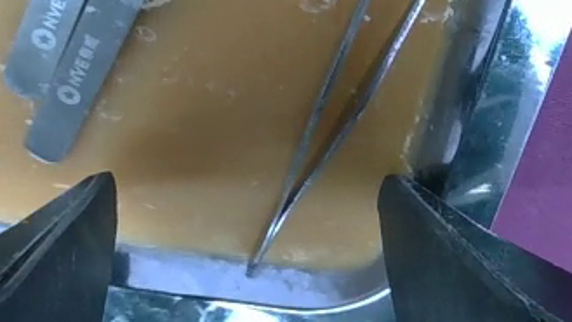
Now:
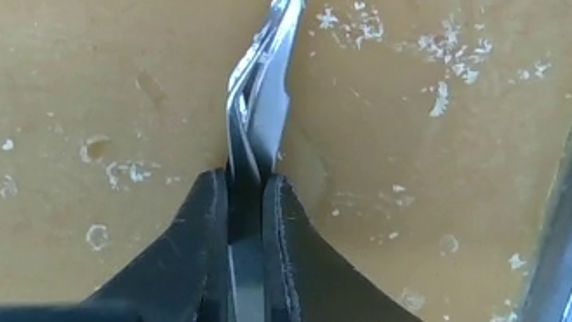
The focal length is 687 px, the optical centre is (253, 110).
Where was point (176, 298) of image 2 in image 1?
on the gripper
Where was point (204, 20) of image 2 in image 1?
out of view
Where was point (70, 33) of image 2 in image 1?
out of view
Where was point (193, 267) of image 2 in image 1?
on the gripper
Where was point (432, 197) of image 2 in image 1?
out of view
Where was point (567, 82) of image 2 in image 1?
out of view
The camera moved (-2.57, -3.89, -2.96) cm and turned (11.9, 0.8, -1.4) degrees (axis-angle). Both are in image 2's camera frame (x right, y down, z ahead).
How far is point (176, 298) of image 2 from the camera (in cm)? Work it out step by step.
Same point in image 1: it moves with the camera, so can't triangulate
Estimated depth ~ 8.2 cm
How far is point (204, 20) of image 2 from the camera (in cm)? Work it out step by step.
Same point in image 1: out of view, so can't triangulate
Estimated depth ~ 14.2 cm
